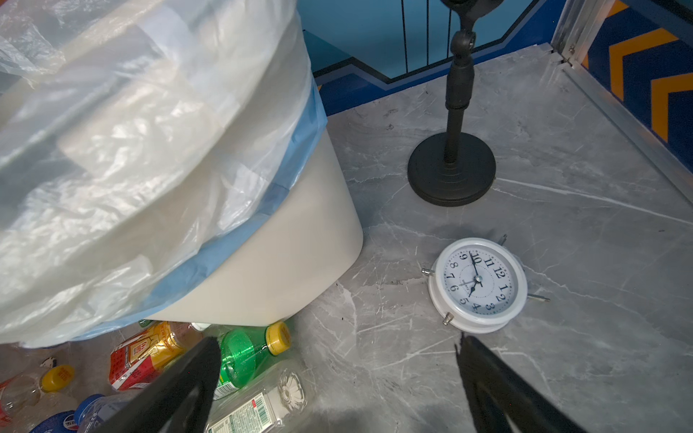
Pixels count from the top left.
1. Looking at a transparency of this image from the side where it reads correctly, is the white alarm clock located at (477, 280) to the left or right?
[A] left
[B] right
B
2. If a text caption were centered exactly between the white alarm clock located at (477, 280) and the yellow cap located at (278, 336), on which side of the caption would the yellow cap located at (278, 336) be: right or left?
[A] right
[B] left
B
